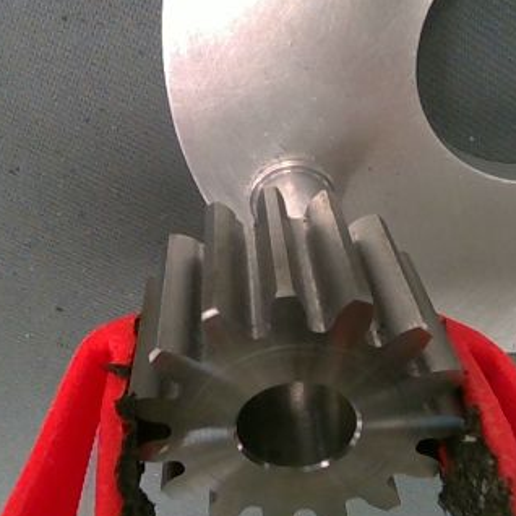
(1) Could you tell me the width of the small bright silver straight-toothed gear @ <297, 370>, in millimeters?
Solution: 39
